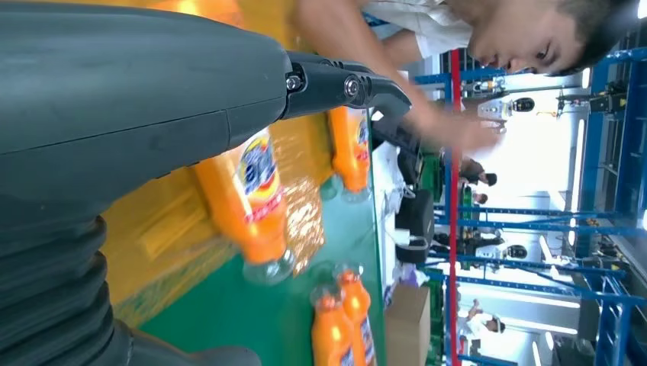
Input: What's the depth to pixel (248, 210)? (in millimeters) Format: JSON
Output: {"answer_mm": 320}
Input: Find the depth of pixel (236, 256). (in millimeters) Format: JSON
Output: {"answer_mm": 406}
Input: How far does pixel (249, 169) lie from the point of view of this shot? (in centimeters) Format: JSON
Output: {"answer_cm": 31.6}
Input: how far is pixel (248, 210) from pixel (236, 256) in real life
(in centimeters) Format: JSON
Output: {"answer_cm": 11.4}
